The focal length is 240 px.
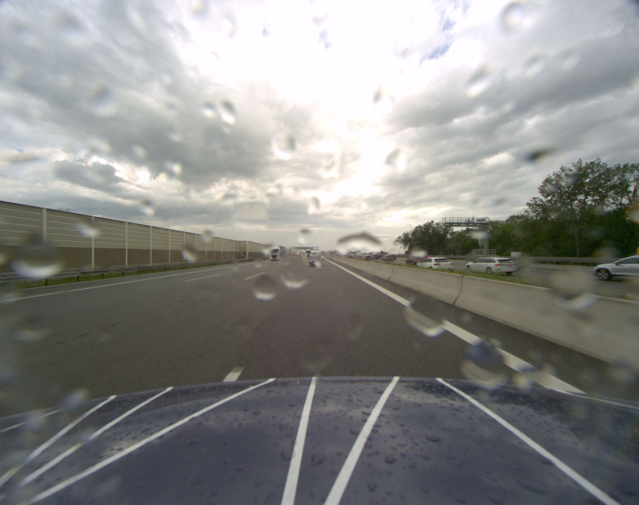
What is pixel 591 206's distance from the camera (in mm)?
45345

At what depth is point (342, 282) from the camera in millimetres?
13120

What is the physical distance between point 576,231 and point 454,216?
2777cm

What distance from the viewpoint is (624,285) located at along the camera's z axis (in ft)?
44.3

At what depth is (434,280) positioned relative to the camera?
26.5 feet

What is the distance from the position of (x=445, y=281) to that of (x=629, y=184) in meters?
63.5

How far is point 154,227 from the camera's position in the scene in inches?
1245

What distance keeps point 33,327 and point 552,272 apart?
30454mm

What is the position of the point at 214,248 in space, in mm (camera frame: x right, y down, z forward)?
(-22190, -850, 50476)

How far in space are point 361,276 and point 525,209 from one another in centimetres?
6667

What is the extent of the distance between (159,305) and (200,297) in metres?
1.56

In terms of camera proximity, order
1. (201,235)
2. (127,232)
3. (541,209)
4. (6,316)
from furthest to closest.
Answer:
1. (541,209)
2. (201,235)
3. (127,232)
4. (6,316)

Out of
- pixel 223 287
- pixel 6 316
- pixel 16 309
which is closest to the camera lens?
pixel 6 316

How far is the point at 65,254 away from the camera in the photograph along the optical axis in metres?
20.0

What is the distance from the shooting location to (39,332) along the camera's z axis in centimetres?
547

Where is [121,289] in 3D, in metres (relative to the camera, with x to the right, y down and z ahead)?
(-10.75, 1.99, 12.82)

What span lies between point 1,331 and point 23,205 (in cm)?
1878

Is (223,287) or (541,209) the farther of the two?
(541,209)

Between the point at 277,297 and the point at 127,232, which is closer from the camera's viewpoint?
the point at 277,297

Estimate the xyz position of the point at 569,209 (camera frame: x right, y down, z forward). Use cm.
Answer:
(5086, -873, 5042)

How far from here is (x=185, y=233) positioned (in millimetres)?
39051

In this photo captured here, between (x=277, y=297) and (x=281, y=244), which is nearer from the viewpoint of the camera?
(x=277, y=297)

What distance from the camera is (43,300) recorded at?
32.6ft
